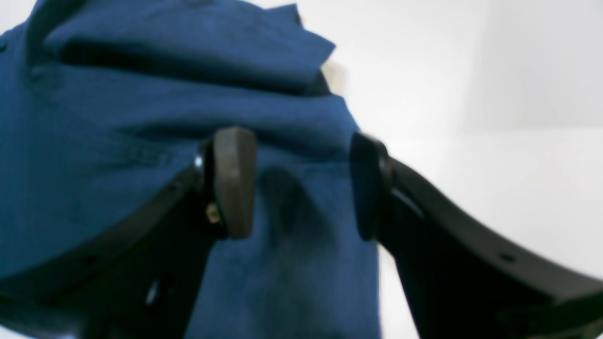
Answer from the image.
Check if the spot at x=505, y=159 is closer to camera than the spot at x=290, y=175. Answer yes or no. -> no
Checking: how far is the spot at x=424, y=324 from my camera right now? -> 2.9 inches
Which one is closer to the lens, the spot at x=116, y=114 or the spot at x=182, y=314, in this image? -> the spot at x=182, y=314
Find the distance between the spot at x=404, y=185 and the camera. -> 3.1 inches
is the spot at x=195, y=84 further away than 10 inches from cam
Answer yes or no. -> no
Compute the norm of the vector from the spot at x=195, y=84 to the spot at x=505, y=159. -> 6.8 inches
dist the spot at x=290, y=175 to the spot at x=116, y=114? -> 3.5 inches
